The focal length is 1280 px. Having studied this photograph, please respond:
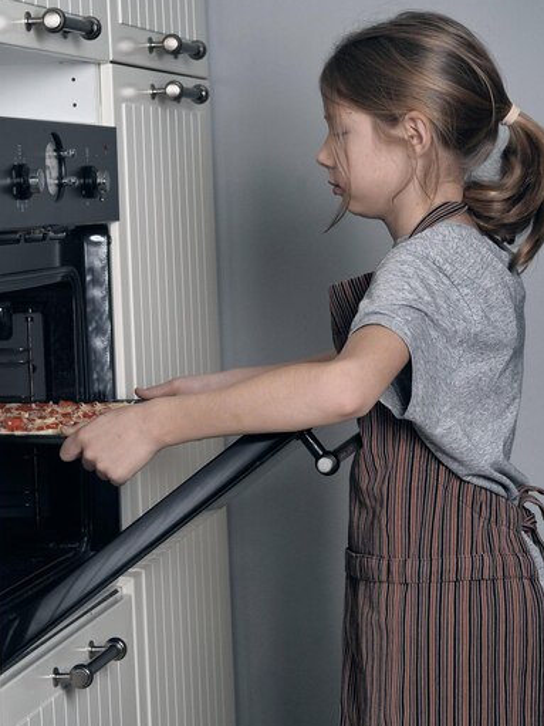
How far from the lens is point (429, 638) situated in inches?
60.6

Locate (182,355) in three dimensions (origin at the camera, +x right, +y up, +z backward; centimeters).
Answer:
(-14, 1, -205)

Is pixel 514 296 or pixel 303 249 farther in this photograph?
pixel 303 249

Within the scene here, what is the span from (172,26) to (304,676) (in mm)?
1247

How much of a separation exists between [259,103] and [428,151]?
2.83 ft

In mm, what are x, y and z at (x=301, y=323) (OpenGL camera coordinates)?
(56, 74, -2393)

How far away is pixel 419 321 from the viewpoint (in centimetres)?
140

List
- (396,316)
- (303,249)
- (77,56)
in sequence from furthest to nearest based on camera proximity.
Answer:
(303,249) > (77,56) > (396,316)

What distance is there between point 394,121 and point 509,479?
1.50 ft

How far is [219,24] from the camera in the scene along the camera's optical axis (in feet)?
7.67

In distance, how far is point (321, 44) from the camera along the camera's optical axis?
230 centimetres

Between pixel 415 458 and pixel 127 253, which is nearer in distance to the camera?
pixel 415 458

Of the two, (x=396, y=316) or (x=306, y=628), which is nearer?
(x=396, y=316)

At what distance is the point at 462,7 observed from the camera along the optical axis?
2232 millimetres

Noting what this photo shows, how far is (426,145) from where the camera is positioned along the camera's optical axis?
5.01 ft

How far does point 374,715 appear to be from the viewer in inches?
61.6

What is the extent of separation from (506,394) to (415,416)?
0.20 meters

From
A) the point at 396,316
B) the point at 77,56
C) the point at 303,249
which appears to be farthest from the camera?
the point at 303,249

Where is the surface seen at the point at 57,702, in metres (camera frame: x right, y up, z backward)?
(-0.26, -0.42, -1.58)

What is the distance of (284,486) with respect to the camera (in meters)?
2.44

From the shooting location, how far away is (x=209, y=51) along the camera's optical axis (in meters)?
2.36

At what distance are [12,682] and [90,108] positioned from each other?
2.53 ft

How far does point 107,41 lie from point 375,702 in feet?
3.08
